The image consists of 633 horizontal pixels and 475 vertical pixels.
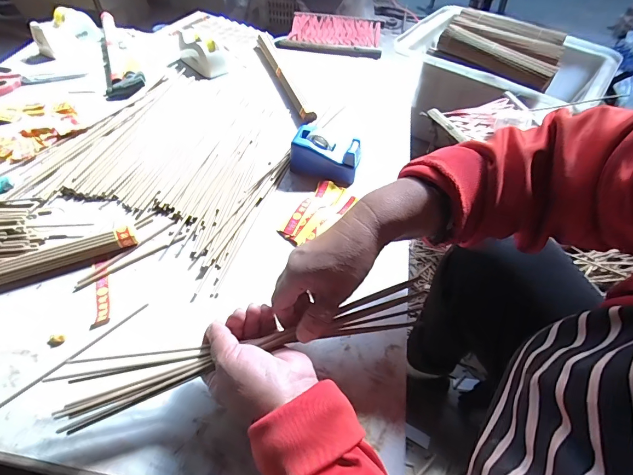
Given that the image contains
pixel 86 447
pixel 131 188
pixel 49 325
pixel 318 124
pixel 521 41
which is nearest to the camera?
pixel 86 447

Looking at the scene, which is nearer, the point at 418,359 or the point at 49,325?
the point at 49,325

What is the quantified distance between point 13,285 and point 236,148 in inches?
12.67

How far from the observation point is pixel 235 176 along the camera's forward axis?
0.516 meters

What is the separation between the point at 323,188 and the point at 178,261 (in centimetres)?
21.7

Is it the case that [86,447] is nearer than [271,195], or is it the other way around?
[86,447]

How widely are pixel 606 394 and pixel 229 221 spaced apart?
398mm

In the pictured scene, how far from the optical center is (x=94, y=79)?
67.5cm

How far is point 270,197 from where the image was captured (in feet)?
1.623

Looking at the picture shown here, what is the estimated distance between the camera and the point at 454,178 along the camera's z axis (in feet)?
0.950

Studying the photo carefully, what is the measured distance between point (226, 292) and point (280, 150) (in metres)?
0.255

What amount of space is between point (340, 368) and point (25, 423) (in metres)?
0.288

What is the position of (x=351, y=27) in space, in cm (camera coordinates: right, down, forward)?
(11.8, -70.6, 120.2)

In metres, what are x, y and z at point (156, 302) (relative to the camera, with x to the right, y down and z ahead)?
(-0.177, 0.072, 0.396)

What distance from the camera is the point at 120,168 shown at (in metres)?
0.518

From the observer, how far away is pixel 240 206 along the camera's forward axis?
0.482 m

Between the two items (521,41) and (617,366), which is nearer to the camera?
(617,366)

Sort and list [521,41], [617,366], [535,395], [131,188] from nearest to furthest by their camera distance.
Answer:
[617,366] → [535,395] → [131,188] → [521,41]

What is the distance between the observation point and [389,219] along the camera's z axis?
0.956ft

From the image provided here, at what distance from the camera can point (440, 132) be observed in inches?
34.09

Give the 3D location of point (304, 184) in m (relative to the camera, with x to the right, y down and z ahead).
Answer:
(-0.018, -0.078, 0.528)

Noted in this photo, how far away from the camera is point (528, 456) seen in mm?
209

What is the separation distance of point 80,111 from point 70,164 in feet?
0.453
